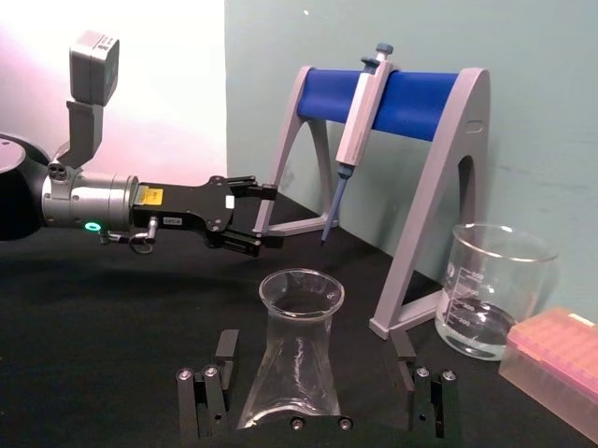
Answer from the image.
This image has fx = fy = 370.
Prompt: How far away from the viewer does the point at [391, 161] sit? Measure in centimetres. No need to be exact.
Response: 56 centimetres

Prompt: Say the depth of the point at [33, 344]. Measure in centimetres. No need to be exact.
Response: 35 centimetres

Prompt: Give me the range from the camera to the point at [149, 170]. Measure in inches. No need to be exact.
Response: 41 inches

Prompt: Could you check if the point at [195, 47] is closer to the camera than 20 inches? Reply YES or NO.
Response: NO

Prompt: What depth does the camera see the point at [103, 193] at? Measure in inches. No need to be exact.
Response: 13 inches

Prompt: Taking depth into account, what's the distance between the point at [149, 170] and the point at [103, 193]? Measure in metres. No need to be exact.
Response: 0.75 metres

